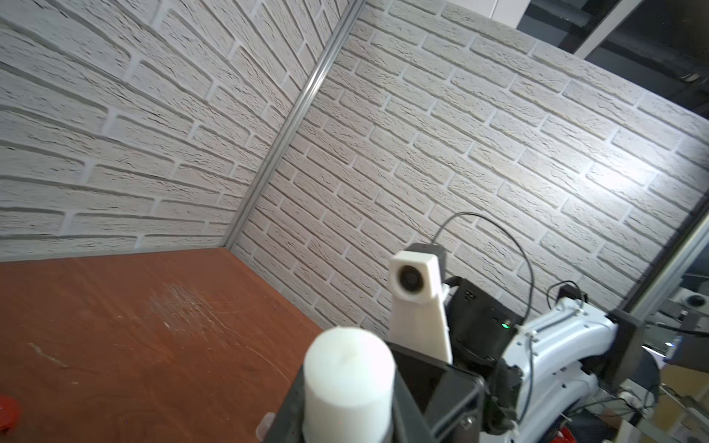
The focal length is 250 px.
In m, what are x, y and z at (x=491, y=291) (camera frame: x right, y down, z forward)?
(0.394, 0.156, 0.683)

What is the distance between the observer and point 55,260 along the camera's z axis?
1.384 ft

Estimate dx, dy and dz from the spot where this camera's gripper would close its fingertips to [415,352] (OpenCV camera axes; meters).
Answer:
(0.055, 0.039, 0.105)

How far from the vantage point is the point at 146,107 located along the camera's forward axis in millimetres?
460

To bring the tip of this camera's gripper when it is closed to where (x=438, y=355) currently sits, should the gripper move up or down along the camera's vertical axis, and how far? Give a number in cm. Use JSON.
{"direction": "down", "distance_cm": 4.0}

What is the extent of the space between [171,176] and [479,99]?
80.6 centimetres

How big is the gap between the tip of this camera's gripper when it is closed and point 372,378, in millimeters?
32

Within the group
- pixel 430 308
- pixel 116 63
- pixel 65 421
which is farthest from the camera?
pixel 116 63

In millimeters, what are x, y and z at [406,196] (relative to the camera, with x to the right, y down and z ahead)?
(172, -95, 732)

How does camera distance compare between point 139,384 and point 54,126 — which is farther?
point 54,126

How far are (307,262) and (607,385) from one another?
688 millimetres

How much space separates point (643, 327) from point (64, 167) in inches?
35.12

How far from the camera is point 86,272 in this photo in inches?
17.18

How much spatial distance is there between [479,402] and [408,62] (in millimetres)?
809

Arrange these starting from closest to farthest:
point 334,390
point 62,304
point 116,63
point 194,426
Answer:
point 334,390 → point 194,426 → point 62,304 → point 116,63

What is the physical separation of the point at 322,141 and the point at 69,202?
1.920 feet

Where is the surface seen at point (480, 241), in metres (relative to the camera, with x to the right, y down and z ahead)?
(0.365, 0.029, 0.687)

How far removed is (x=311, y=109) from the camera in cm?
80.9

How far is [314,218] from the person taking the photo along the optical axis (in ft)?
2.640

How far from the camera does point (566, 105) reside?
2.086 feet

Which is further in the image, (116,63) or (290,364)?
(290,364)

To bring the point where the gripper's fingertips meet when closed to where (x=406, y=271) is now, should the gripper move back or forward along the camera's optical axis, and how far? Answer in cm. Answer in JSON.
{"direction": "forward", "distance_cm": 9.2}

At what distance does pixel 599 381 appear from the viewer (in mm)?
358

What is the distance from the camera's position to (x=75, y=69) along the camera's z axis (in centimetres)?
36.1

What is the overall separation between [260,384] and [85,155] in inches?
18.79

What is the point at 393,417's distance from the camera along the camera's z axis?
71mm

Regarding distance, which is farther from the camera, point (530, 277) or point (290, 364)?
point (530, 277)
